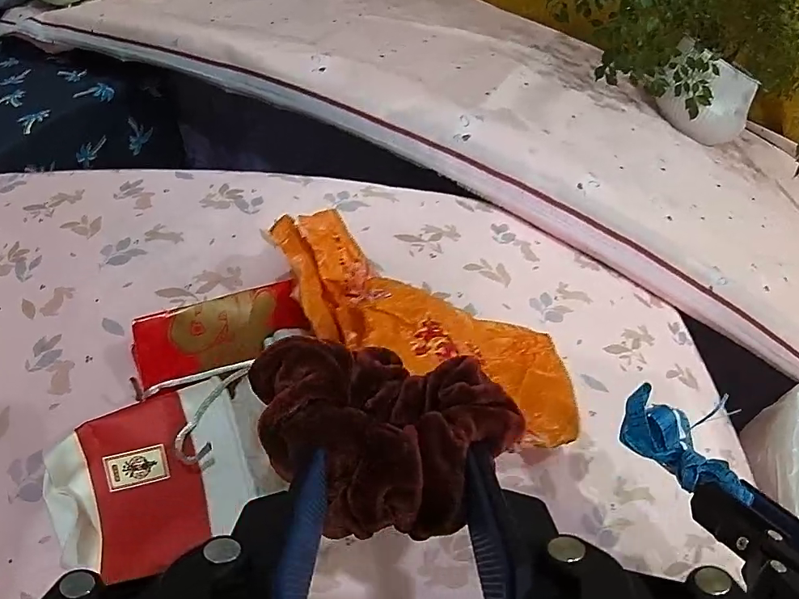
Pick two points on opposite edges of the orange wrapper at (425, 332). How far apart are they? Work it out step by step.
True span ≈ 17.4 cm
Opposite edges: (276, 244), (578, 422)
Apparent span = √((578 − 276)² + (422 − 244)²) = 351 px
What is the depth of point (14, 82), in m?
0.457
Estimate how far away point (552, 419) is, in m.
0.230
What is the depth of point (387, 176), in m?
0.418
